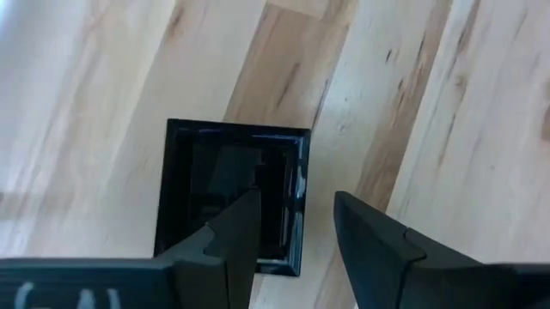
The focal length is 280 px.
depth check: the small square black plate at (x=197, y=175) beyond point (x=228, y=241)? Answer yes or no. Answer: yes
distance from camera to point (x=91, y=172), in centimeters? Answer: About 13.2 centimeters.
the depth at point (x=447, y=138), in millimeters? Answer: About 128 millimeters from the camera.
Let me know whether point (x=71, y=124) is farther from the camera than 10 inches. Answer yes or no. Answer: no
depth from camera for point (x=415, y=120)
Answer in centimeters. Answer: Its depth is about 12.9 centimeters.
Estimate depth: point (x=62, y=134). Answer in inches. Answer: Around 5.3 inches.
